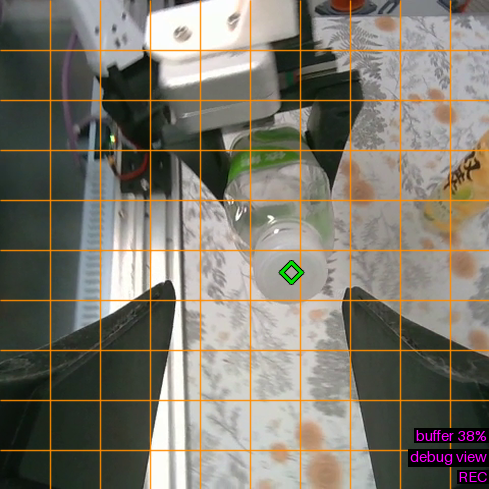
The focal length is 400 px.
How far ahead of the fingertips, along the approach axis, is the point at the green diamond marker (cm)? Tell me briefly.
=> Close to 2 cm.
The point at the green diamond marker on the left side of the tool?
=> nope
